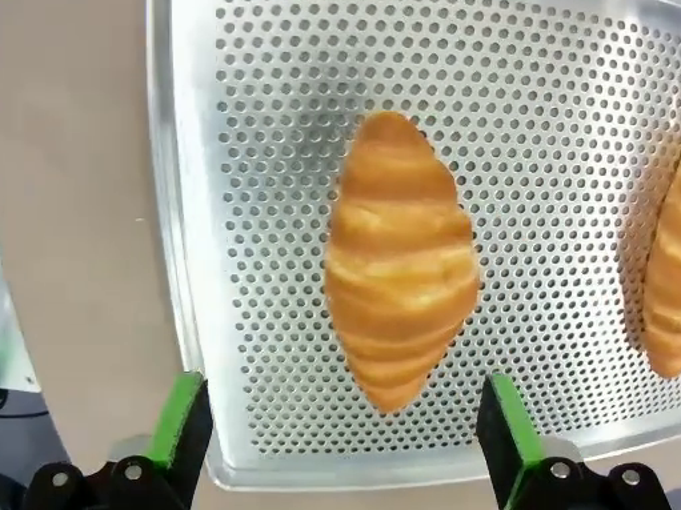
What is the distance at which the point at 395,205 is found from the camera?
18.5 cm

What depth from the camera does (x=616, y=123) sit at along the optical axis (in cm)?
20.9

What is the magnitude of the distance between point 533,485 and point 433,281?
0.360 ft

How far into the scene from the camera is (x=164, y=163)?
205mm

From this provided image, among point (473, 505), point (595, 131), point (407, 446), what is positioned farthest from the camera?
point (473, 505)

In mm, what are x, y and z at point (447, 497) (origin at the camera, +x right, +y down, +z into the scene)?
(76, 175, 312)

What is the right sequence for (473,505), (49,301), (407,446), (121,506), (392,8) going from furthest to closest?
(473,505) → (407,446) → (49,301) → (392,8) → (121,506)

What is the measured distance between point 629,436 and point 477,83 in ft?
0.919

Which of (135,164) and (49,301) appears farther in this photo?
(49,301)

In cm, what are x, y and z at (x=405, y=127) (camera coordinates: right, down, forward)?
(2.6, -5.1, 18.8)

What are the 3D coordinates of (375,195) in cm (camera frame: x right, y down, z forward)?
(1.3, -2.3, 18.6)

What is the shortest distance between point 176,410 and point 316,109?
0.142m

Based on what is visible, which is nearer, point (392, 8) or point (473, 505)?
point (392, 8)

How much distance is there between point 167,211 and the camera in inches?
8.38

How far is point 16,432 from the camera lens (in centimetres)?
144.5

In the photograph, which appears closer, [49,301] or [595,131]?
[595,131]

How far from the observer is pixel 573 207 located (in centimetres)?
22.6

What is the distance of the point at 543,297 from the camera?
0.248m

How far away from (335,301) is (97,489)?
0.134 metres

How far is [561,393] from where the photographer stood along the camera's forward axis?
27.4cm

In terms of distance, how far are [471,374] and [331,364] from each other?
81 millimetres

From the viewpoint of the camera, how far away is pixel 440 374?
266 millimetres

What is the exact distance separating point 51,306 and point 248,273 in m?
0.122
